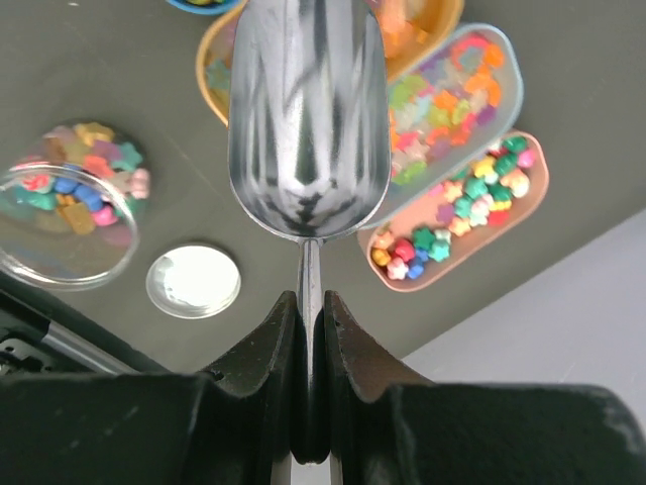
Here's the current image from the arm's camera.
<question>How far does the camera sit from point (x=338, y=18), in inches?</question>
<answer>4.5 in</answer>
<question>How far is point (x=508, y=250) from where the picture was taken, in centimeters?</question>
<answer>48.4 cm</answer>
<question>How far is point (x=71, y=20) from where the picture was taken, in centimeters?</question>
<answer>25.8 cm</answer>
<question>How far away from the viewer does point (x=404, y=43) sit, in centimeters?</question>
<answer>28.8 cm</answer>
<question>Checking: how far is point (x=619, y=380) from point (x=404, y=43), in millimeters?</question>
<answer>443 mm</answer>
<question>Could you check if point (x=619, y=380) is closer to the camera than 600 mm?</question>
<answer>Yes</answer>
